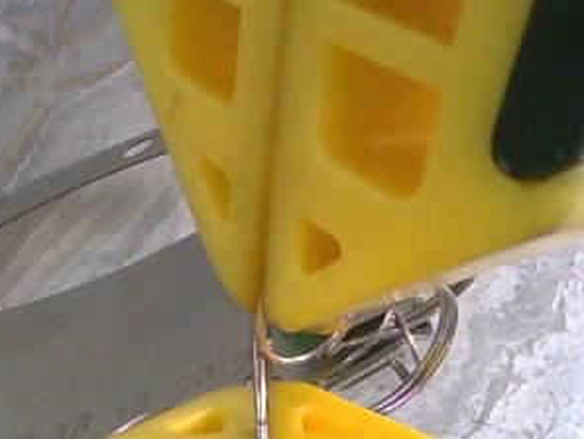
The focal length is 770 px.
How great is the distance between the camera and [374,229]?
0.197ft

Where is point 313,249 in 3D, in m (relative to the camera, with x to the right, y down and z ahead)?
(0.002, 0.002, 0.068)

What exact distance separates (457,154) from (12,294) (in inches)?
7.03

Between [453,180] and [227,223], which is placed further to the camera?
[227,223]

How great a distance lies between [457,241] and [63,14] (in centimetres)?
21.2

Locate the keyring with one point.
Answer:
(258, 382)

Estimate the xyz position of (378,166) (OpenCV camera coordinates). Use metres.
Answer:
(0.007, -0.004, 0.060)

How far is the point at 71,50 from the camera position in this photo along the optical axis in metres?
0.233

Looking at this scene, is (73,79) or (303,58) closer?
(303,58)

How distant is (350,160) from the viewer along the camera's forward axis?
61 millimetres

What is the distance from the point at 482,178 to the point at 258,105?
2.1 cm

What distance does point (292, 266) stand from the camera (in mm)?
70

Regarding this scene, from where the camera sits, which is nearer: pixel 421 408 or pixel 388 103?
pixel 388 103

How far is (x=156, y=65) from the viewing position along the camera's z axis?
2.85 inches

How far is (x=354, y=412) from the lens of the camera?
0.277ft

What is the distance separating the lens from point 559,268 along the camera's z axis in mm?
222

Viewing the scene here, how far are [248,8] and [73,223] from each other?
0.165 metres

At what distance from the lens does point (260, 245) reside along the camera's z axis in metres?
0.073
